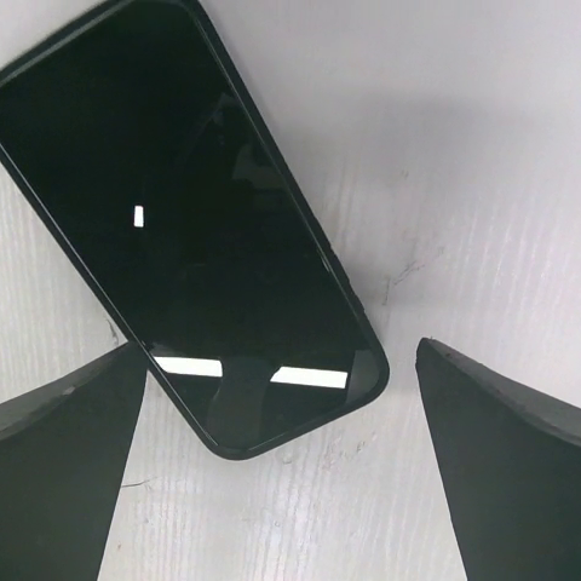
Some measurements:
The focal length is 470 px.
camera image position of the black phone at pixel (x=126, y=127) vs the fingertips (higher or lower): Higher.
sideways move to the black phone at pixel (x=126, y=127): Left by 4.8 cm.
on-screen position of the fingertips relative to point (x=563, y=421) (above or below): Above.
